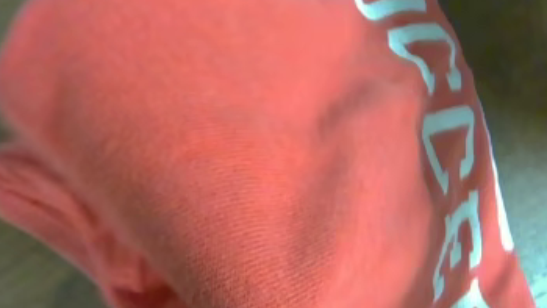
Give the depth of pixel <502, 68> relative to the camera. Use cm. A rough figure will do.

I'd say 30 cm.

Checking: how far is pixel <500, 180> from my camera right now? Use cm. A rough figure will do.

Maybe 29 cm.

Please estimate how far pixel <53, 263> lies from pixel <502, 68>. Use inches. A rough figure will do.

Roughly 11 in.

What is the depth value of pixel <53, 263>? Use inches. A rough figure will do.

Somewhere near 11 in.

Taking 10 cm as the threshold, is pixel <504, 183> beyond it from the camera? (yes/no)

yes

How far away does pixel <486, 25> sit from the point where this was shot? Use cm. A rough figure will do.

It's roughly 30 cm from the lens.

